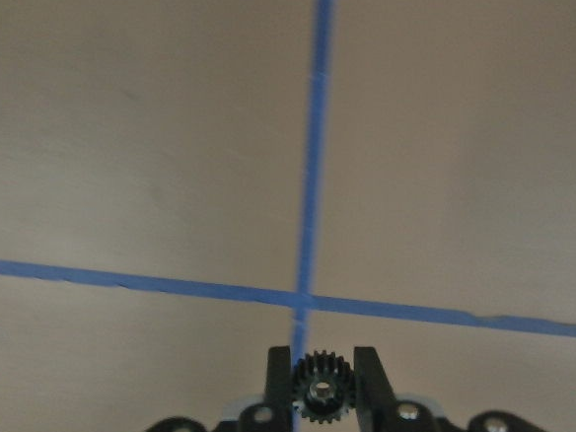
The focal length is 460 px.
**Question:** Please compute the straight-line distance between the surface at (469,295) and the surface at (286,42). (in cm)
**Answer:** approx. 19 centimeters

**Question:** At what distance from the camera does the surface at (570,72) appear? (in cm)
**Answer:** approx. 26 centimeters

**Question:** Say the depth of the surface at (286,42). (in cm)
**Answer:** approx. 26 centimeters

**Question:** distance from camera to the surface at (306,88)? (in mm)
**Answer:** approx. 263 millimeters

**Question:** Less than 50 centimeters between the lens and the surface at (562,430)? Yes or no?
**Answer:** yes

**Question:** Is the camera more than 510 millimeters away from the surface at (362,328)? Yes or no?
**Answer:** no

